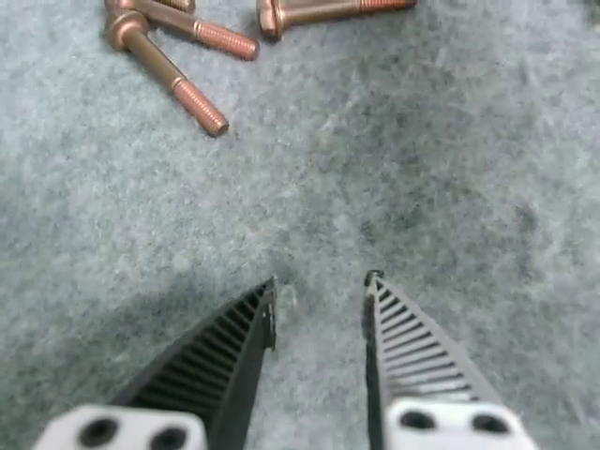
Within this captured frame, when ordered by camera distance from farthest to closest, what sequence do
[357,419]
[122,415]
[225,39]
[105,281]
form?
[225,39]
[105,281]
[357,419]
[122,415]

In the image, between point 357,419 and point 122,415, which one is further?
point 357,419

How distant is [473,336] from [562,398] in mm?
35

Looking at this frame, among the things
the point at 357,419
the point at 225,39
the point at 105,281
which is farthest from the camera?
the point at 225,39

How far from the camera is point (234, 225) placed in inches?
6.82

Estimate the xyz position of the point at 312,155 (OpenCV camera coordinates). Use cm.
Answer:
(0.5, -2.9, 18.0)

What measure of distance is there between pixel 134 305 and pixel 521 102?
0.591ft

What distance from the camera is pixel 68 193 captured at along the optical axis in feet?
0.60

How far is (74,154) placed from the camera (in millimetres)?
188

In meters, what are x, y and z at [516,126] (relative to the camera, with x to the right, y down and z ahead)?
(0.090, -0.041, 0.178)

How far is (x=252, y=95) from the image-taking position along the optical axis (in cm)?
19.0

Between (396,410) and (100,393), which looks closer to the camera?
(396,410)

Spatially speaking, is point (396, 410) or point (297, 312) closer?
point (396, 410)

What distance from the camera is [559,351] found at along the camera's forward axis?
0.498ft

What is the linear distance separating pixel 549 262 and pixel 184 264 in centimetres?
14.1

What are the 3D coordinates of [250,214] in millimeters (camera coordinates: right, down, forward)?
(-20, -4, 174)

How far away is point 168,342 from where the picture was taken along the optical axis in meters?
0.16

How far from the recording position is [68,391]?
0.16 metres

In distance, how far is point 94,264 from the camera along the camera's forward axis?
173 millimetres

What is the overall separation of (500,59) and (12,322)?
0.23 meters

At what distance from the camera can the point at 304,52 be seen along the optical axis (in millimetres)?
195

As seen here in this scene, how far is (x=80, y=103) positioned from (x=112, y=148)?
30mm

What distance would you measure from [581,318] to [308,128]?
5.02 inches
